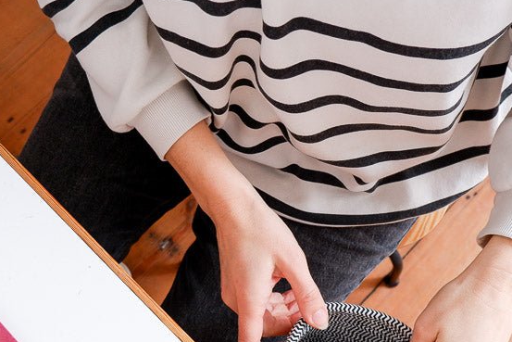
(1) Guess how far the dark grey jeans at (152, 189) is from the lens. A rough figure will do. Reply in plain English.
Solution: The distance between the lens and the dark grey jeans at (152, 189) is 1.32 meters.
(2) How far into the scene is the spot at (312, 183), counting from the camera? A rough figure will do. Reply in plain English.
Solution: Relative to the camera, the spot at (312, 183) sits at a depth of 1.18 meters.
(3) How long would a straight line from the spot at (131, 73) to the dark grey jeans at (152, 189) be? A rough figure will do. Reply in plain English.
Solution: In the real scene, the spot at (131, 73) and the dark grey jeans at (152, 189) are separated by 0.25 meters, point to point.
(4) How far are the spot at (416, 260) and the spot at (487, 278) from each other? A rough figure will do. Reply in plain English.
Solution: A string stretched from the spot at (416, 260) to the spot at (487, 278) would measure 0.65 meters.
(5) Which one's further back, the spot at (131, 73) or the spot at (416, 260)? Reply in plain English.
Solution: Checking the spot at (131, 73) against the spot at (416, 260), the farther from the camera turns out to be the spot at (416, 260).
